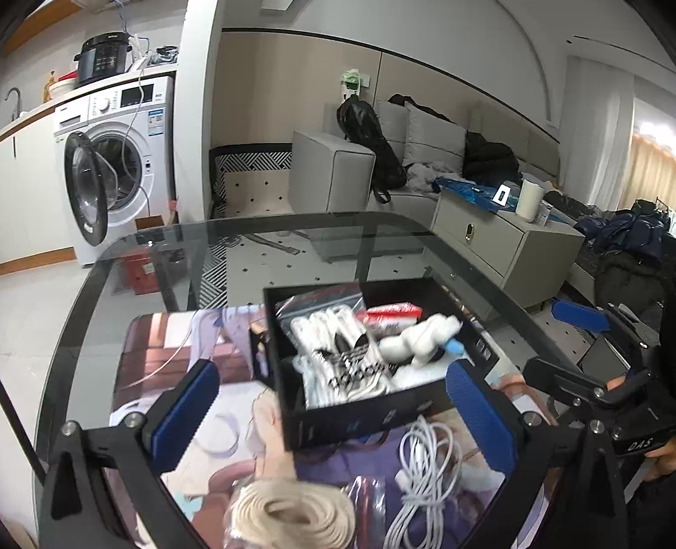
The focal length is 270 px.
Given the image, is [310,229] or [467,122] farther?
[467,122]

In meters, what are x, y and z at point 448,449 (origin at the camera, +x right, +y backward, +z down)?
(0.097, -0.186, 0.152)

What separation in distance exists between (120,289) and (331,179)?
873mm

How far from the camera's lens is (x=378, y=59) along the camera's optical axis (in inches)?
54.57

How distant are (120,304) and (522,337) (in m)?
0.566

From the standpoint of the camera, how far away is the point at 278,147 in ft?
5.095

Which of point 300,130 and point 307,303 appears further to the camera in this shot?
point 300,130

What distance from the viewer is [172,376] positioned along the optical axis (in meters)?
0.210

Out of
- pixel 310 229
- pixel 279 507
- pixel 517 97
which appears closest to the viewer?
pixel 279 507

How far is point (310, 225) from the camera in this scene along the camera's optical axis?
0.555 m

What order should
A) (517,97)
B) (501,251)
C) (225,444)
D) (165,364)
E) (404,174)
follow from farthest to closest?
(517,97)
(404,174)
(501,251)
(165,364)
(225,444)

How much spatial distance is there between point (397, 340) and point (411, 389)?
0.077 metres

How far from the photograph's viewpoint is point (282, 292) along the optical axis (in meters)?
0.232

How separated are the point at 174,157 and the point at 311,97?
0.954 meters

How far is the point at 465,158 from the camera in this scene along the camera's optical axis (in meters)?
1.510

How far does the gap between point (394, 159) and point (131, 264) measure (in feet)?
3.397

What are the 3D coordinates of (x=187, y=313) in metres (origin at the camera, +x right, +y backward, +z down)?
(-0.176, -0.281, 0.045)

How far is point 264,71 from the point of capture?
1244mm

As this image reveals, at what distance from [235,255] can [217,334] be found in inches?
6.96

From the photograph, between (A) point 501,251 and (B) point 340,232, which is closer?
(B) point 340,232

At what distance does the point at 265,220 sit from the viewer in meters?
0.528

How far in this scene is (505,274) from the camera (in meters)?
0.767

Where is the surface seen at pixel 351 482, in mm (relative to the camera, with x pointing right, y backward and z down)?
(11, -160, 157)
